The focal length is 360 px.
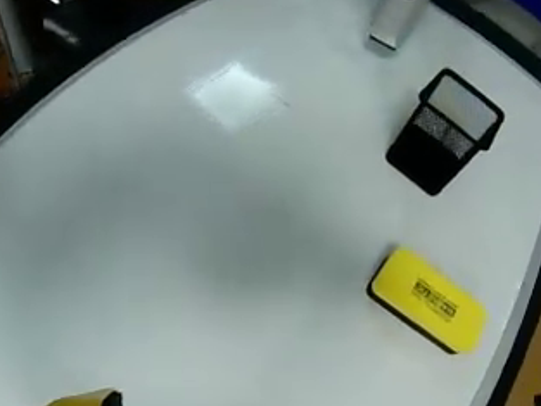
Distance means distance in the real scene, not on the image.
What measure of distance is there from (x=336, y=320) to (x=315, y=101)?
24.6cm

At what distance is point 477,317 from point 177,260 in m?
0.272

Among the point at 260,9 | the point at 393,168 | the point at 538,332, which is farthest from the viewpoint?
the point at 538,332

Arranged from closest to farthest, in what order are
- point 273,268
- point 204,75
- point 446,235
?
point 273,268 < point 446,235 < point 204,75

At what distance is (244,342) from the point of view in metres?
0.278

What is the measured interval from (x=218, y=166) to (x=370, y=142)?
0.166 metres

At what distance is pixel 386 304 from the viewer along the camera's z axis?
0.299 m

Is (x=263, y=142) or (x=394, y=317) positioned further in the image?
(x=263, y=142)

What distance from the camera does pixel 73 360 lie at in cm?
25.5

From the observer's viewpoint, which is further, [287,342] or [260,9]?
[260,9]

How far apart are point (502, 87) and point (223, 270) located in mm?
514

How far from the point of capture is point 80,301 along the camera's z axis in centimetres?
27.9

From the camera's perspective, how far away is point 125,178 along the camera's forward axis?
0.337 metres

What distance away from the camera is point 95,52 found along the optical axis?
419 millimetres

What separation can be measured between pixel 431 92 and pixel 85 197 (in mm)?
344

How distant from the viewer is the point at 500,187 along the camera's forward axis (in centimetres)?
38.2

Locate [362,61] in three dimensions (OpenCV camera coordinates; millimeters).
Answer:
(116, -193, 455)

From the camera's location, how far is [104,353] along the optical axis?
262 millimetres

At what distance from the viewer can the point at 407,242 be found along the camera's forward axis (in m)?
0.334

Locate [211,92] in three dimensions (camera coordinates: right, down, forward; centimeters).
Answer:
(-6.9, -12.5, 39.7)

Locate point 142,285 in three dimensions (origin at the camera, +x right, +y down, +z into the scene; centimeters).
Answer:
(-11.1, 6.7, 29.2)

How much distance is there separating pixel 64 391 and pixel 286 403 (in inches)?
7.46

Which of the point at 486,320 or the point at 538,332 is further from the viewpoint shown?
the point at 538,332
